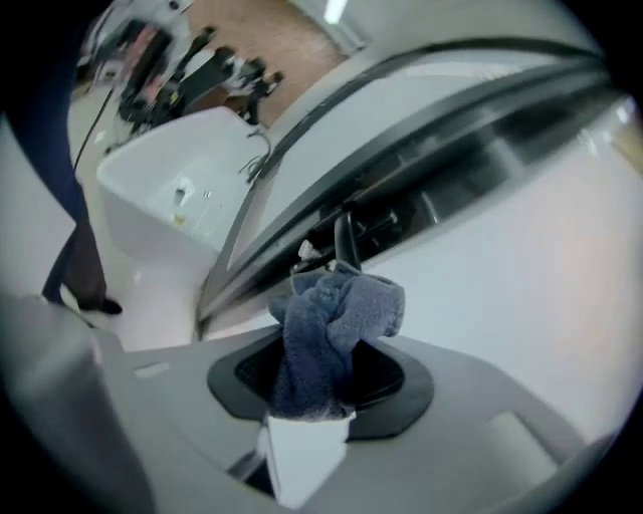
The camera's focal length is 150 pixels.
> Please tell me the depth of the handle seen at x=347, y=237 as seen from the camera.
16.0 cm
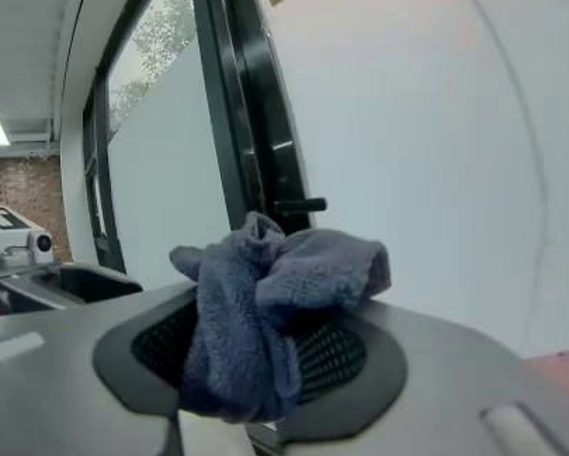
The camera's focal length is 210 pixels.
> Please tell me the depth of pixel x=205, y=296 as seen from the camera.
8.9 cm
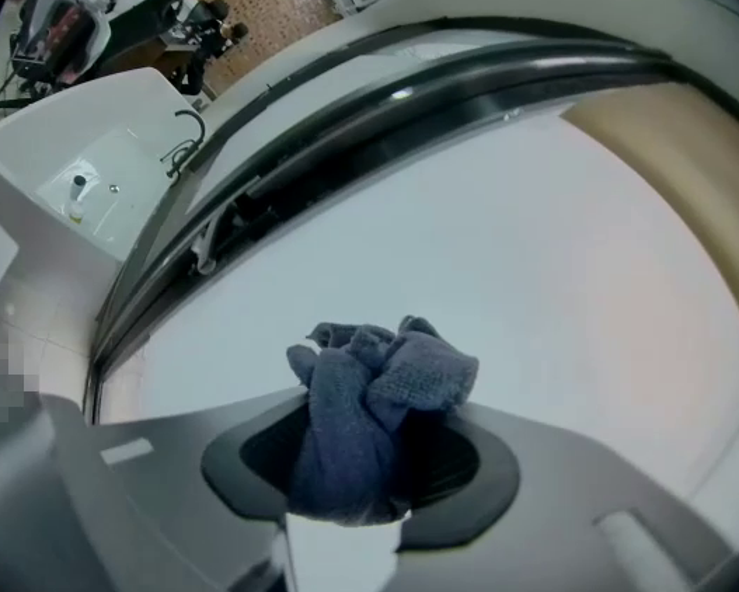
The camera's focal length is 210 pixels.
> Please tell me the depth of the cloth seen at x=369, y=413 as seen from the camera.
8.2 cm
